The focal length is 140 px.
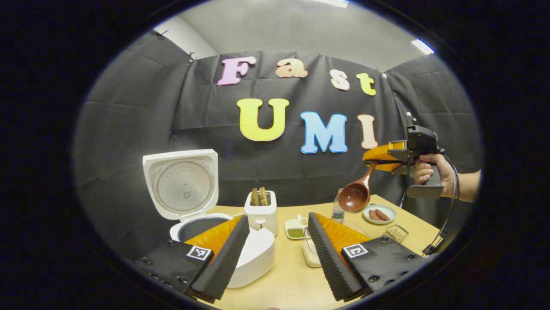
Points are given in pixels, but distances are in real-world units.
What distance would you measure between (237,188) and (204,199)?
467 mm

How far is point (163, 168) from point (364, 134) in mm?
1228

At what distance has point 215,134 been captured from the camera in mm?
872

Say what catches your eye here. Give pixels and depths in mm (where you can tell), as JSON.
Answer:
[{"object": "wooden spoon", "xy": [355, 196]}, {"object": "table", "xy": [292, 284]}, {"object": "rice cooker", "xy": [253, 258], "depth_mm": 214}]

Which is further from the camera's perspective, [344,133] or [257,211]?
[344,133]

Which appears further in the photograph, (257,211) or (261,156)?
(261,156)

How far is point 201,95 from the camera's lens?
0.844 meters

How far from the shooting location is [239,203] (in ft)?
3.006

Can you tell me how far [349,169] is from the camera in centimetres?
94.2

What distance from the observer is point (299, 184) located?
37.35 inches

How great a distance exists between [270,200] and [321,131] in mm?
640

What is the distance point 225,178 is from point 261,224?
50.9cm

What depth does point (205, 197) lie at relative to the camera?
45.3 centimetres

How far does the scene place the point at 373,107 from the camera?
2.948 ft

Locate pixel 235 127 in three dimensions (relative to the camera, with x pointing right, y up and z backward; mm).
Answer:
(-280, 236, -883)

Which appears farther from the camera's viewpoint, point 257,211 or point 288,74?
point 288,74

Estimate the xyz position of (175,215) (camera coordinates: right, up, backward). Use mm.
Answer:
(-352, -227, -344)

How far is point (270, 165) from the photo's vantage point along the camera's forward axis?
3.050 ft
